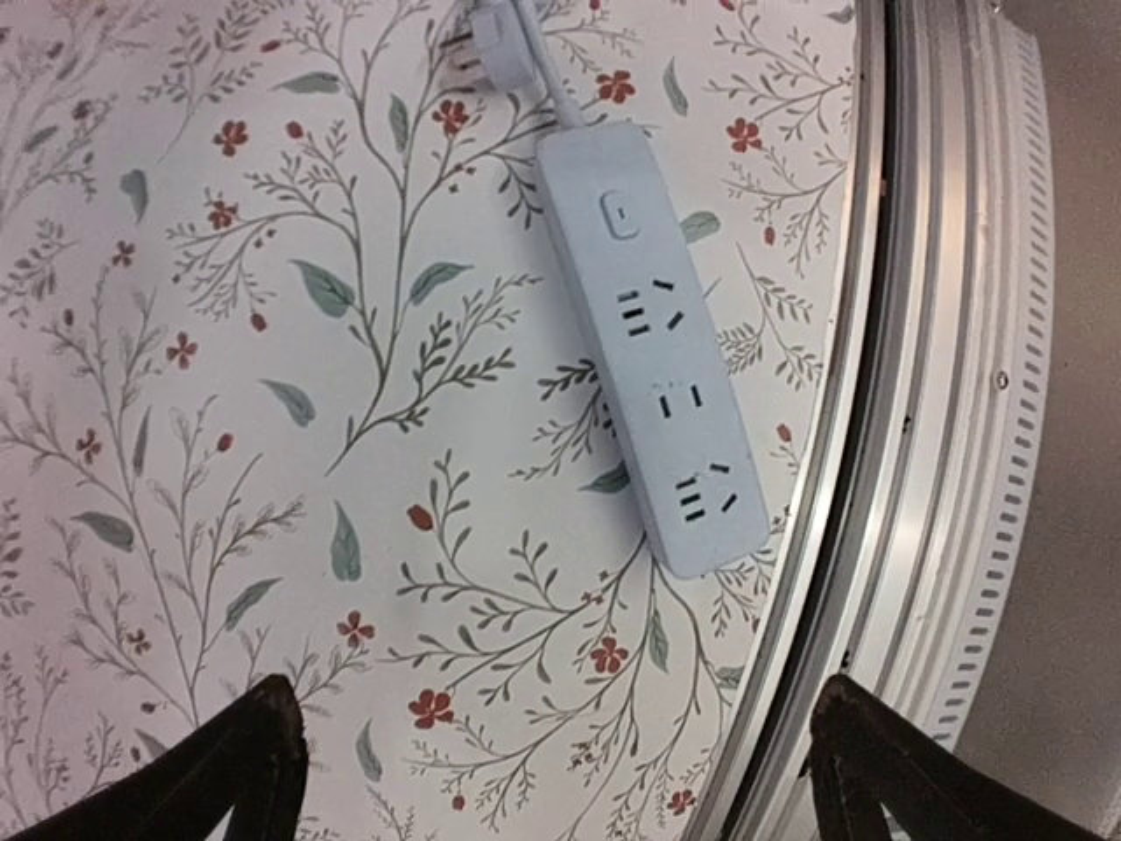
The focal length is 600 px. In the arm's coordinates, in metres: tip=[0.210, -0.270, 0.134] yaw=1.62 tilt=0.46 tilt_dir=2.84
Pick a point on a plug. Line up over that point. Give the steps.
Plug: pixel (493, 51)
Spot straight below the gripper: (498, 546)
Offset right in the image ≈ -0.007 m
Offset up in the image ≈ 0.189 m
Image right, in the arm's axes = (cos(yaw), sin(yaw)) = (cos(1.62), sin(1.62)) = (-0.049, 0.999)
Image up, in the arm's axes = (-sin(yaw), cos(yaw)) = (-0.999, -0.049)
Move = offset right × image right + offset up × image up = -0.007 × (-0.049, 0.999) + 0.189 × (-0.999, -0.049) = (-0.188, -0.016) m
Goal = tip + move = (0.210, -0.270) + (-0.188, -0.016) = (0.022, -0.286) m
Length of the move = √((-0.188)² + (-0.016)²) = 0.189 m
Lined up already (within 0.02 m)? 0.189 ≥ 0.02, so no
